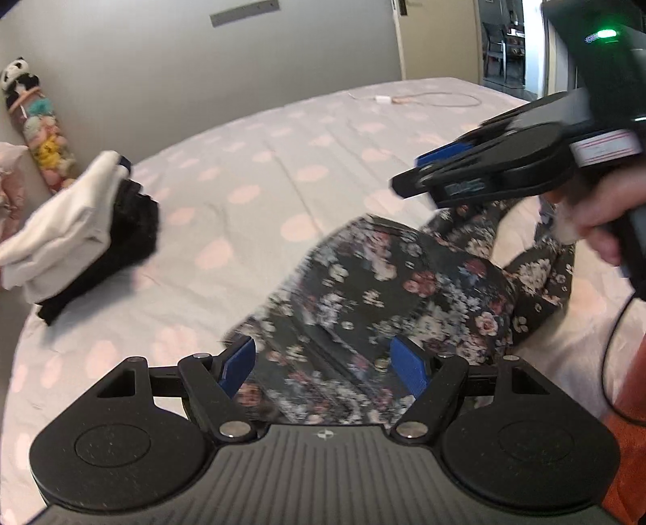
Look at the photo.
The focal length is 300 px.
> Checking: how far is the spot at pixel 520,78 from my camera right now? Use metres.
About 2.729 metres.
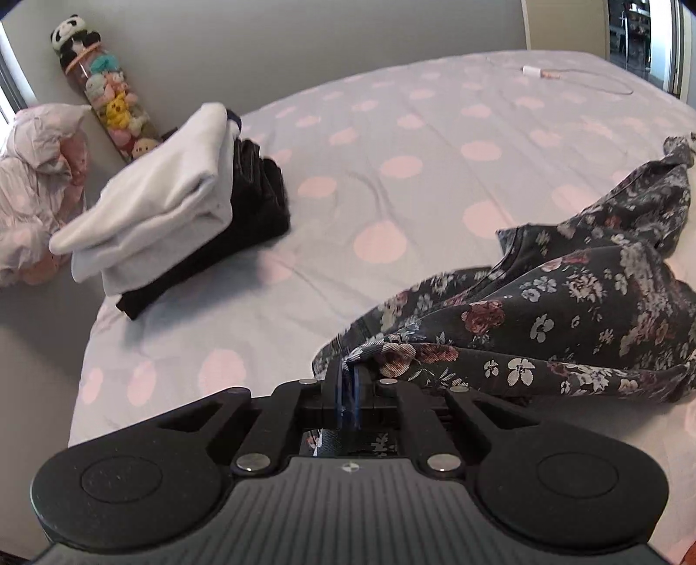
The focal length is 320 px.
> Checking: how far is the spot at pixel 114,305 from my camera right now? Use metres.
About 0.510 metres.
